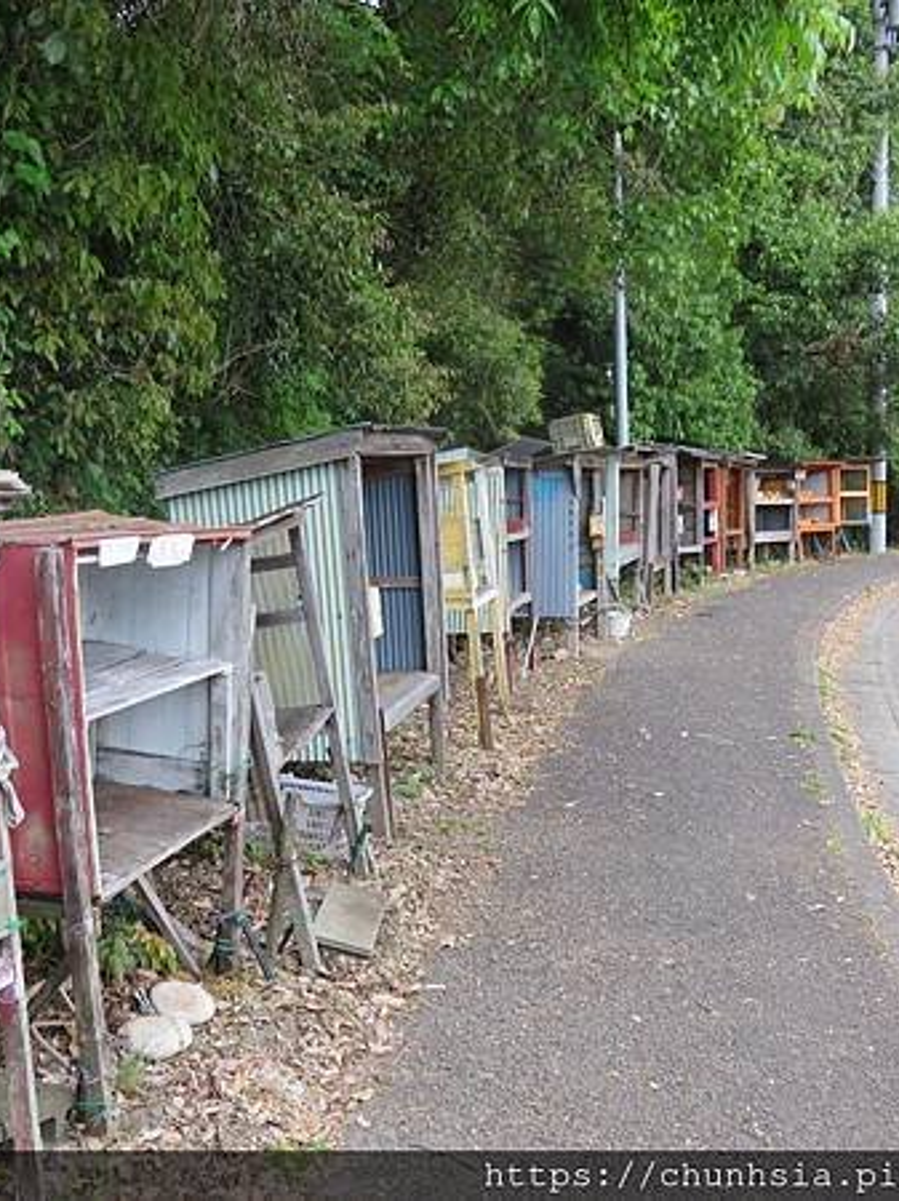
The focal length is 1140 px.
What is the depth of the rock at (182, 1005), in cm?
405.5
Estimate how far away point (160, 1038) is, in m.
3.827
